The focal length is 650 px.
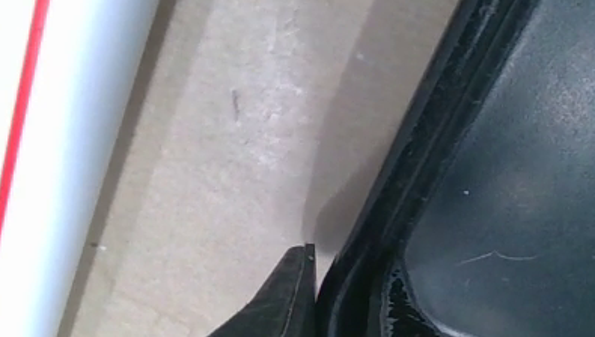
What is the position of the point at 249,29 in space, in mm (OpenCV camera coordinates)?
(-9, -27, 129)

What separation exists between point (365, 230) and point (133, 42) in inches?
2.50

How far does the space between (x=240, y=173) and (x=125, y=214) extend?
0.032 metres

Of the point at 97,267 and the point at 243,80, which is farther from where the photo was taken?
the point at 97,267

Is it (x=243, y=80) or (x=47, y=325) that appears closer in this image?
(x=243, y=80)

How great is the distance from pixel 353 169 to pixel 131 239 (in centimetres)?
6.0

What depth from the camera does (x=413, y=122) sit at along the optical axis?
5.15 inches

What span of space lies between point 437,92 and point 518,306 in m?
0.061

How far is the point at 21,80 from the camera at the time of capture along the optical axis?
11.1 centimetres

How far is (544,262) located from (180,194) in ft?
0.282

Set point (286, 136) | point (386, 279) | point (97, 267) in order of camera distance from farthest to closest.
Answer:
point (97, 267) > point (286, 136) > point (386, 279)

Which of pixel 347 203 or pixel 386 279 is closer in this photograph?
pixel 386 279

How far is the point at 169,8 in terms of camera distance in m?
0.130

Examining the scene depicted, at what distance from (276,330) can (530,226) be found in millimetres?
71

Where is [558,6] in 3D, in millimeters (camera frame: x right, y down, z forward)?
(48, -30, 114)

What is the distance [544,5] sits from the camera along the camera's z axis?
114mm

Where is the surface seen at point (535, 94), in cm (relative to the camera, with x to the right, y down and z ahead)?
(4.7, -1.5, 12.3)

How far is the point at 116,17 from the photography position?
0.107m

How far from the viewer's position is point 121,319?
182 mm

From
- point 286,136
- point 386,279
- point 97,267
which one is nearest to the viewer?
point 386,279

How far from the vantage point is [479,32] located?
0.118 metres

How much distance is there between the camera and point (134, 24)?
11.0cm

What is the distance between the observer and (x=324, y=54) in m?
0.129
